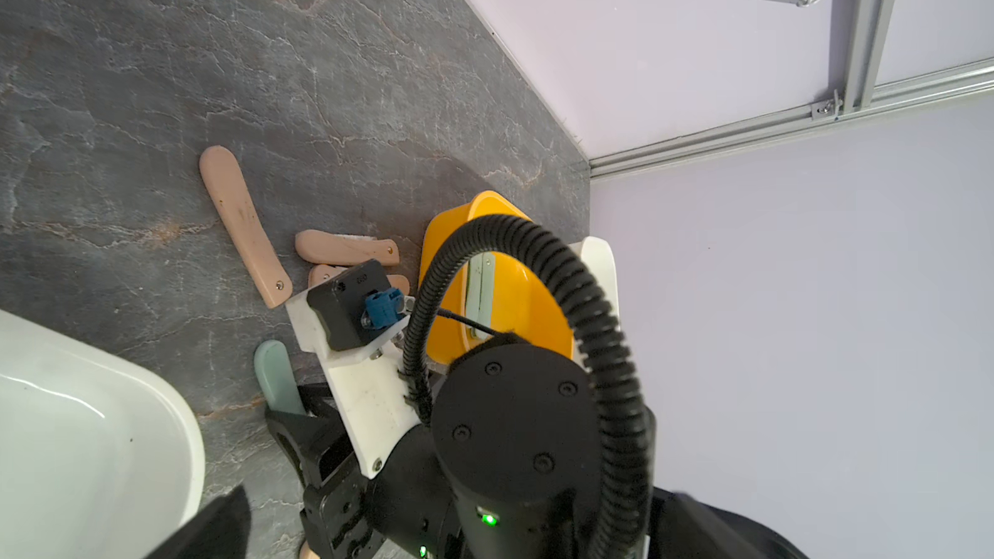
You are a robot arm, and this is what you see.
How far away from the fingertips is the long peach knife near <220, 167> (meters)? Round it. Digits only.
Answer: 0.24
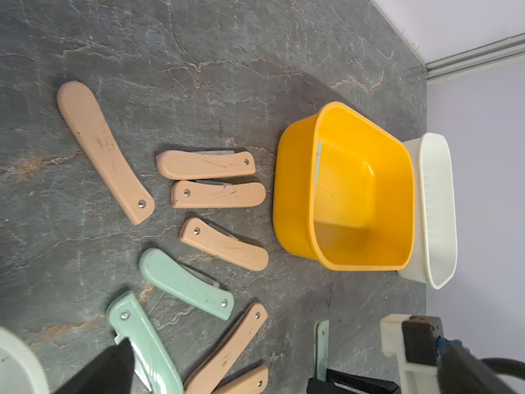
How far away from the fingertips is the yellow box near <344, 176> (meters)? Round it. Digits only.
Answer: 0.37
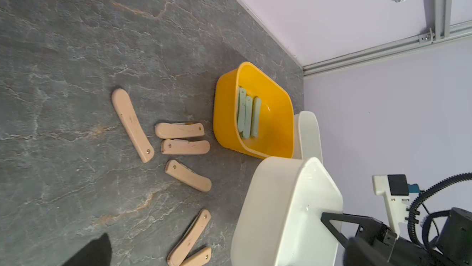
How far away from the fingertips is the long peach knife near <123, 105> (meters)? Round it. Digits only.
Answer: 0.26
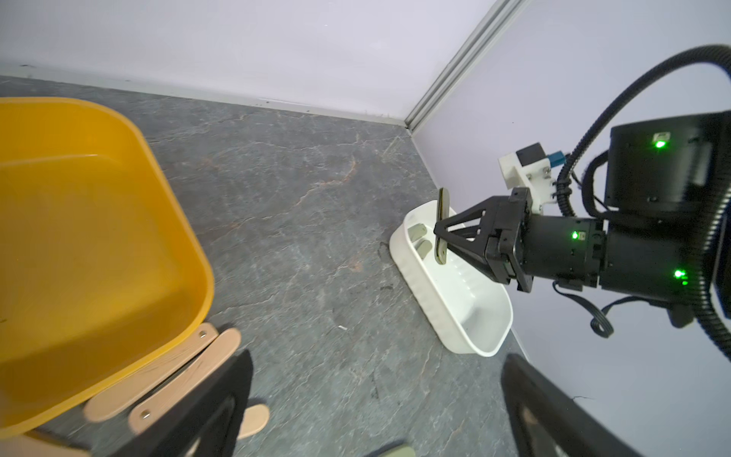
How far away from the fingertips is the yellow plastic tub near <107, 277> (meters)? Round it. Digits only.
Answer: 0.30
